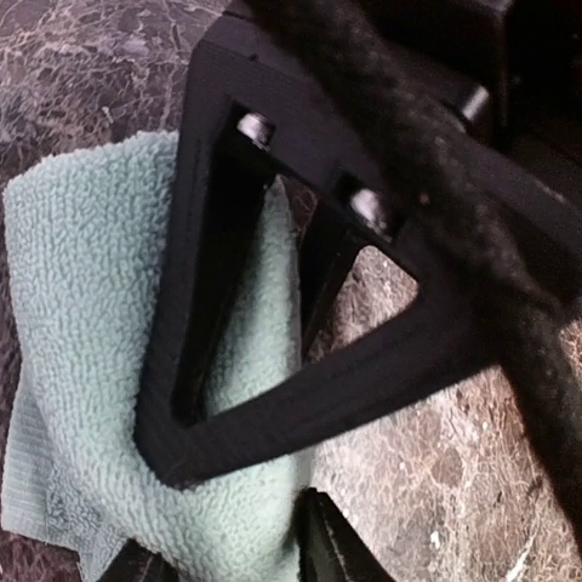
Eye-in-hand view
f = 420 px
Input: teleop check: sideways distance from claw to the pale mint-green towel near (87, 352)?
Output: left by 1.1 inches
